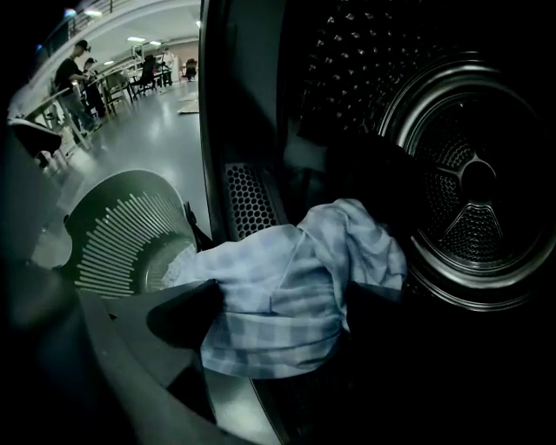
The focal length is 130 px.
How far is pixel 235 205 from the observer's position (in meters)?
0.129

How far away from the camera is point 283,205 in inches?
5.15

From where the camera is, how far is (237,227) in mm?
126

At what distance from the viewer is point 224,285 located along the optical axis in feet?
0.268

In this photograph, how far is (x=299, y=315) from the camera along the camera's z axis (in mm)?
69

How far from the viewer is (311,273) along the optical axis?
0.077 m

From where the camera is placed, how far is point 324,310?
7.0 centimetres

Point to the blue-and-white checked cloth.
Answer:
(287,279)
